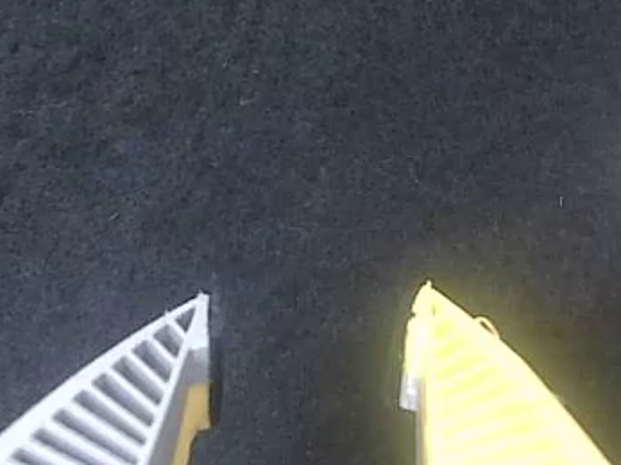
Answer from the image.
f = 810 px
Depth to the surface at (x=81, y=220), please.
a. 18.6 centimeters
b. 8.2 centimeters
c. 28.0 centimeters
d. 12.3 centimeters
a
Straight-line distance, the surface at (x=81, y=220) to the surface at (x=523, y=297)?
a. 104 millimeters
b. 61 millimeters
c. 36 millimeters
a
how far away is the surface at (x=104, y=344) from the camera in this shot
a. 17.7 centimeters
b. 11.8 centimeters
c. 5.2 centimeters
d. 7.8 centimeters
a
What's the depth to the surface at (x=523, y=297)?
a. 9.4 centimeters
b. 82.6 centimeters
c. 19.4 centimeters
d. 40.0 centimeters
c
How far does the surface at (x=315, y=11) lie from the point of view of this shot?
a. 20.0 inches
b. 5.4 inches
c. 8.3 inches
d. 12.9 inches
c
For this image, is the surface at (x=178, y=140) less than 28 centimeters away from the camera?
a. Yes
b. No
a
